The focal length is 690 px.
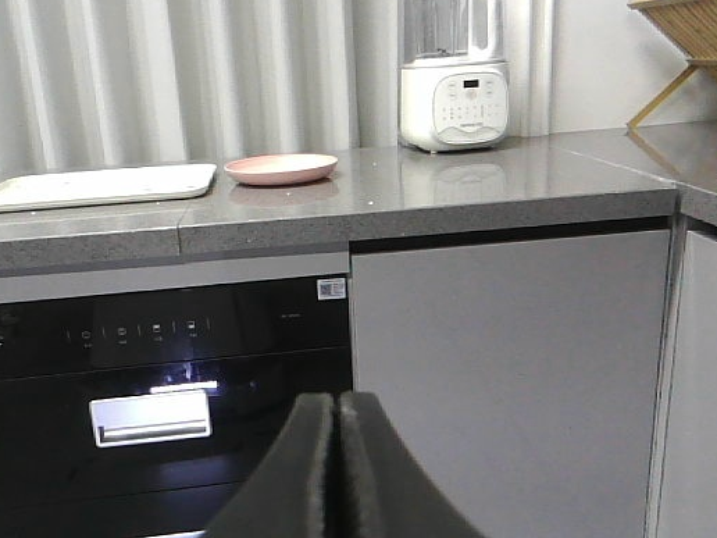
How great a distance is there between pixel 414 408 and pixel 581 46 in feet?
3.109

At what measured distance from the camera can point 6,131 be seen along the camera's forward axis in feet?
4.851

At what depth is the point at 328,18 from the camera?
1479 millimetres

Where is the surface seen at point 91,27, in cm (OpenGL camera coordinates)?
(-54.9, 49.7, -141.2)

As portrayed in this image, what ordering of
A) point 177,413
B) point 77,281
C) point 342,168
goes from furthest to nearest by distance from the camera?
point 342,168 > point 177,413 > point 77,281

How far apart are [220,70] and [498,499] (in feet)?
3.324

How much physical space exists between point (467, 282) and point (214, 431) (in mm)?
432

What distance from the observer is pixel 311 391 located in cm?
101.8

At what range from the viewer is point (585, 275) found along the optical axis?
3.304 ft

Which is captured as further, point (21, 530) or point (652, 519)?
point (652, 519)

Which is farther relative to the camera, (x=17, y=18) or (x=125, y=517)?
(x=17, y=18)

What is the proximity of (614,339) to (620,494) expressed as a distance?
279 mm

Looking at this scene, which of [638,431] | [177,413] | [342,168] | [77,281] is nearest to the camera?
[77,281]

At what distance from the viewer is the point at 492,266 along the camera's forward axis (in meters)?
0.986

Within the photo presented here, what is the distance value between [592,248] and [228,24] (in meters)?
0.896

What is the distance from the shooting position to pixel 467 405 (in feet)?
3.453

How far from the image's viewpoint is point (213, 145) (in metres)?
1.552

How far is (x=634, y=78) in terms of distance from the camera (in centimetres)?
157.5

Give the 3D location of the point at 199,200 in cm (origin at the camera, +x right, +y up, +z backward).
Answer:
(-24.5, 10.5, -105.6)

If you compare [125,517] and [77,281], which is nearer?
[77,281]

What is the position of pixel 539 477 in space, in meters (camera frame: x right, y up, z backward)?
(0.288, -0.332, -1.109)

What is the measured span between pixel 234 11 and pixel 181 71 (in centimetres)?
16.8

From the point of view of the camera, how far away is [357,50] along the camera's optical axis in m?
1.530
